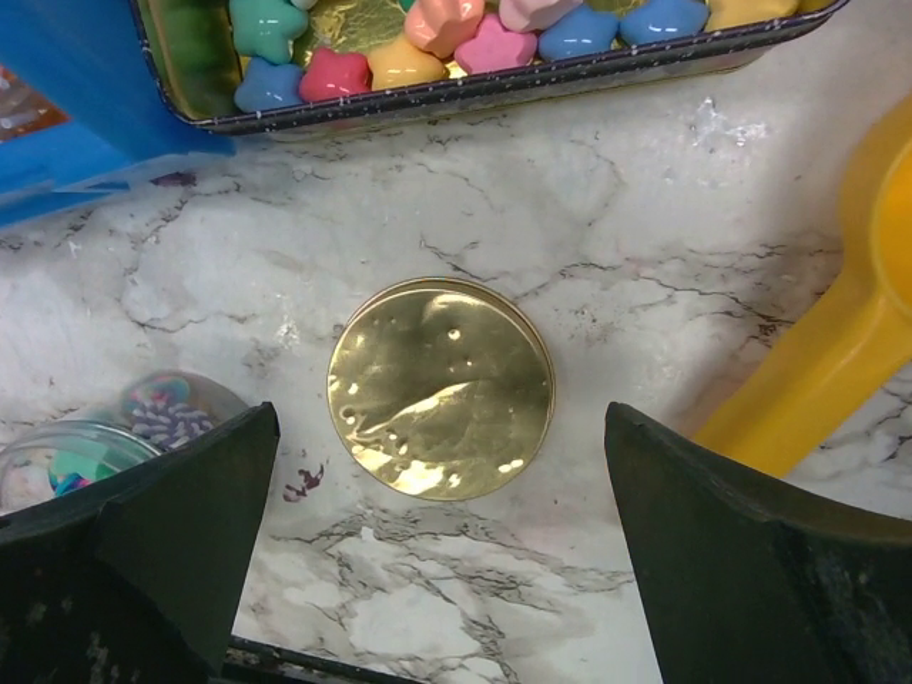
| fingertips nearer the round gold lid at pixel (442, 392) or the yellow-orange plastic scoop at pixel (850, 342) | round gold lid |
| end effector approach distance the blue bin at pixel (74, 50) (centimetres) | 4 |
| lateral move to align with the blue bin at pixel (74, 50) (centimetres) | left by 8 |
